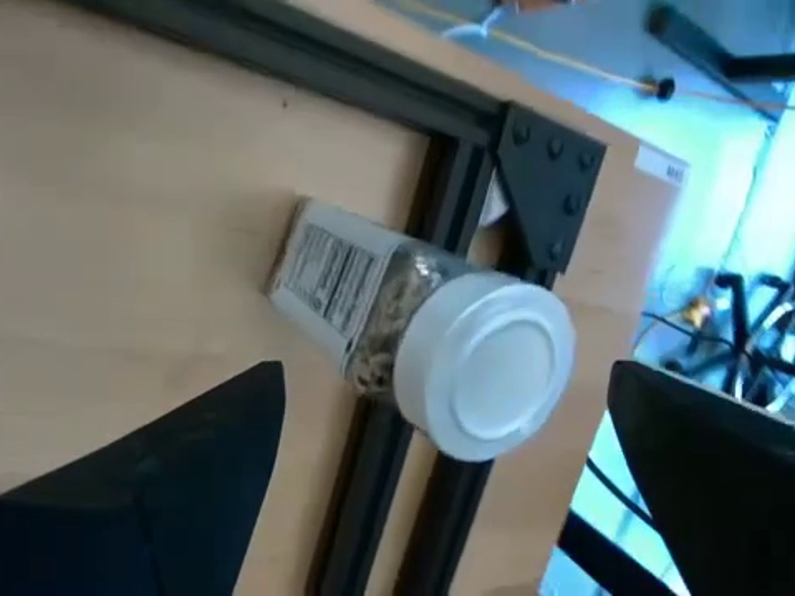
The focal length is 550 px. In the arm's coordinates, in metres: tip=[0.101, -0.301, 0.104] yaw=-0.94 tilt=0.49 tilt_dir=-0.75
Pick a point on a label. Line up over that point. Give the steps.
Label: pixel (318, 270)
Spot straight below the gripper: (366, 329)
Error right in the image ≈ 0.001 m
Error up in the image ≈ 0.008 m
Image right, in the arm's axes = (cos(yaw), sin(yaw)) = (cos(-0.94), sin(-0.94)) = (0.590, -0.808)
Image up, in the arm's axes = (-sin(yaw), cos(yaw)) = (0.808, 0.590)
Move = error right × image right + error up × image up = 0.001 × (0.590, -0.808) + 0.008 × (0.808, 0.590) = (0.007, 0.004) m
Goal = tip + move = (0.101, -0.301) + (0.007, 0.004) = (0.108, -0.297) m
Distance to move = √(0.007² + 0.004²) = 0.008 m
Lined up before moving (within 0.02 m)? 0.008 < 0.02, so yes
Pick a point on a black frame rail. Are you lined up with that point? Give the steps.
Black frame rail: pixel (370, 484)
Spot straight below the gripper: (366, 329)
Error right in the image ≈ 0.030 m
Error up in the image ≈ -0.099 m
Image right, in the arm's axes = (cos(yaw), sin(yaw)) = (cos(-0.94), sin(-0.94)) = (0.590, -0.808)
Image up, in the arm's axes = (-sin(yaw), cos(yaw)) = (0.808, 0.590)
Move = error right × image right + error up × image up = 0.030 × (0.590, -0.808) + (-0.099) × (0.808, 0.590) = (-0.062, -0.083) m
Goal = tip + move = (0.101, -0.301) + (-0.062, -0.083) = (0.039, -0.384) m
Distance to move = √((-0.062)² + (-0.083)²) = 0.104 m
Lined up (within 0.02 m)? 0.104 ≥ 0.02, so no
